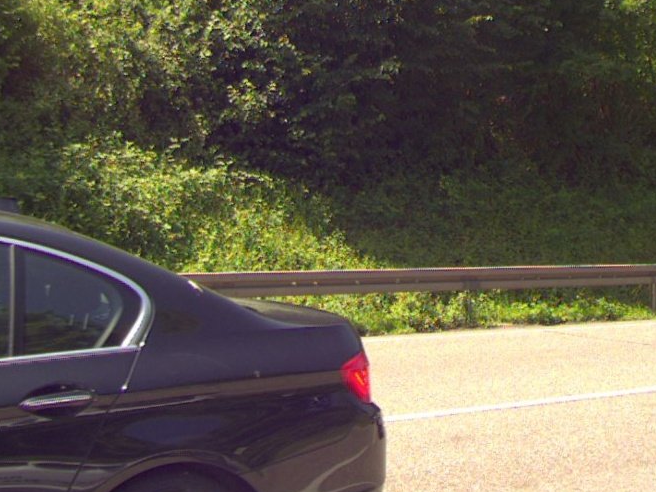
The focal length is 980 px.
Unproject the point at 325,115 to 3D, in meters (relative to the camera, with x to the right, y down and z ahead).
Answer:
(-0.07, -2.11, 16.51)

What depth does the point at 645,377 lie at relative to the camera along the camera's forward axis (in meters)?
8.78

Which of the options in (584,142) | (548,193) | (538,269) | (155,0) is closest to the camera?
(538,269)

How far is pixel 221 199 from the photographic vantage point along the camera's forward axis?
15.0 m

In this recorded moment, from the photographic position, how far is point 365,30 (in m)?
16.3

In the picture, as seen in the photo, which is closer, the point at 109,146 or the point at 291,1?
the point at 109,146

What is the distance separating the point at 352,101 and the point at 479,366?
8878 mm

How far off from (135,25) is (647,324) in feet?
30.1

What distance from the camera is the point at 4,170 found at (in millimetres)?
13198

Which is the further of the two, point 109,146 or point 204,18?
point 204,18

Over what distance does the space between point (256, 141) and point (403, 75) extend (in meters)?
3.75

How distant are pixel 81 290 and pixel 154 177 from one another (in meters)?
11.5

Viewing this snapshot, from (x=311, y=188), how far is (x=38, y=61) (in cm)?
485

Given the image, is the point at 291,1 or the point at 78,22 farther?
the point at 78,22

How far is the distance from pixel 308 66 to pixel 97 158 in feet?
12.9

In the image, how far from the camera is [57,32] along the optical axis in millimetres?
15419

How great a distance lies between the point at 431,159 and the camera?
62.1 ft

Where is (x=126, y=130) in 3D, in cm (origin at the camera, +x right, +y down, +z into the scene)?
(-334, -183, 1595)

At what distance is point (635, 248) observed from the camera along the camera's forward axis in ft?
62.5

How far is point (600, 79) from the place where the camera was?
21074 mm

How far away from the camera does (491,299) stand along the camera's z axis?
1507cm

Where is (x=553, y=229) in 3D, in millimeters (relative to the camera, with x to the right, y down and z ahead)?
(4043, -302, 18142)

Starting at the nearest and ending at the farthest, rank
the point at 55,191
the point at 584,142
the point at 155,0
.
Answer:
1. the point at 55,191
2. the point at 155,0
3. the point at 584,142
